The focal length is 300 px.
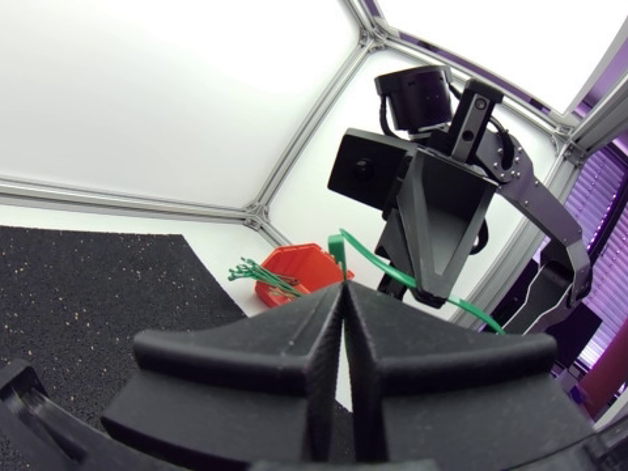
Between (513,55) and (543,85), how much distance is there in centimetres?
10.7

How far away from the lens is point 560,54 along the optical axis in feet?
1.177

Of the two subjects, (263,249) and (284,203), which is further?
(284,203)

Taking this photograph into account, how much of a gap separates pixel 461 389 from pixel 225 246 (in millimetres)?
775

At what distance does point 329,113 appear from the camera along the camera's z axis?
0.913m

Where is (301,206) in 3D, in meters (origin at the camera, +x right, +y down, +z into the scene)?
(-0.041, -0.095, 0.956)

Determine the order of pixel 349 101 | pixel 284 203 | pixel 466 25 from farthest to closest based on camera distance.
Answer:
pixel 284 203 > pixel 349 101 > pixel 466 25

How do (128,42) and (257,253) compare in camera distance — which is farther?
(257,253)

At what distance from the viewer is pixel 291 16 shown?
0.594 m

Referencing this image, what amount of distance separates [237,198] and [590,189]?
2.712 m

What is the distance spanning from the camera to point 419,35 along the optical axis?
676 mm

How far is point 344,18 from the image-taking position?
0.715 metres

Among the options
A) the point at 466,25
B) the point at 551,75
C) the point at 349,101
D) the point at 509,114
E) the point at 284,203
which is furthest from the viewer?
the point at 284,203

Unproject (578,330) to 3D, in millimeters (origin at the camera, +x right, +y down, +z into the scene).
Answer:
(1556, 621, 1181)

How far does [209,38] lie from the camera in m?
0.504

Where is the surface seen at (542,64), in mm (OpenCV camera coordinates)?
(503, -376, 432)

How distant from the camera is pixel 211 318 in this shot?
489 mm

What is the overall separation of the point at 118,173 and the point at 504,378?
0.720 metres

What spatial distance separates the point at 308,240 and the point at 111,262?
2.017ft

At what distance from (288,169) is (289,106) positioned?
215 mm

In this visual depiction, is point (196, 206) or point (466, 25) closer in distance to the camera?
point (466, 25)

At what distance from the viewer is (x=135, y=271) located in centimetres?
45.8

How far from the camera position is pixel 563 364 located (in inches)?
48.09
